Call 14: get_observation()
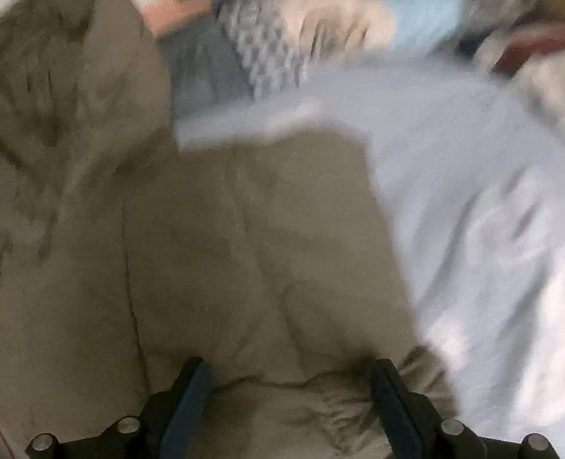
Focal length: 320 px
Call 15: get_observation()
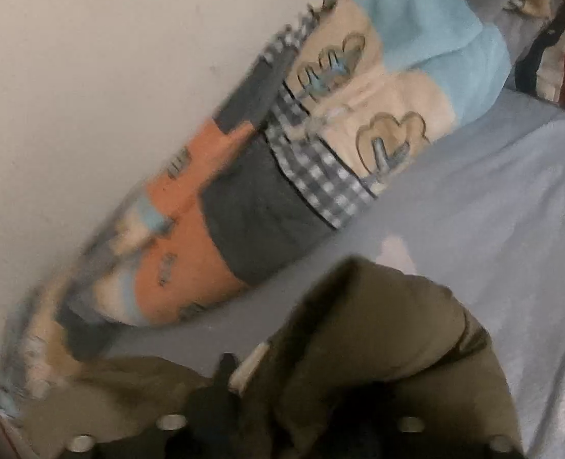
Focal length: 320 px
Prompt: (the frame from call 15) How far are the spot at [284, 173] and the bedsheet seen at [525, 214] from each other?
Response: Roughly 9.8 inches.

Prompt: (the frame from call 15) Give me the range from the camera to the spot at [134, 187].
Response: Roughly 33.6 inches.

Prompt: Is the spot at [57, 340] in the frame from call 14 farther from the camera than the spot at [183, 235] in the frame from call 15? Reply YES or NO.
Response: NO.

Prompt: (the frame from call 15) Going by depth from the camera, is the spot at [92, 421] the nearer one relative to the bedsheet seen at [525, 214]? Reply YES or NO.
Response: YES.

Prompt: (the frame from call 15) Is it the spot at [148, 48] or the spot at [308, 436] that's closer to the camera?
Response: The spot at [308, 436].

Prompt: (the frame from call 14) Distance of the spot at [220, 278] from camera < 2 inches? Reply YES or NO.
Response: NO.

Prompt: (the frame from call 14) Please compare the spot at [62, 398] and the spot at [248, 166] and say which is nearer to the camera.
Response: The spot at [62, 398].

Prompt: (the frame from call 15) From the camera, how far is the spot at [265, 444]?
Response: Roughly 2.9 inches.

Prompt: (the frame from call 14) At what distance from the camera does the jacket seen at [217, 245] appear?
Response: Roughly 6.0 inches.

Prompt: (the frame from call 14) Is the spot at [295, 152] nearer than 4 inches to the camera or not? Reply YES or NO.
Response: NO.

